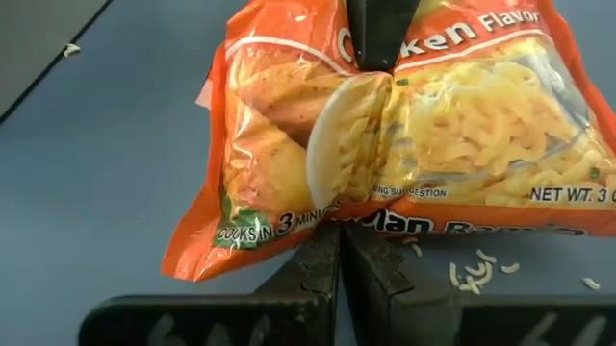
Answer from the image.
Depth to the point at column 341, row 249, please. Answer in inches.

3.5 inches

Taking depth into account, what's the distance between the point at column 58, row 251 and the point at column 360, row 48, in inches?

5.4 inches

How far does the point at column 458, row 152 lie from the point of view of this shot, in inches?

3.2 inches

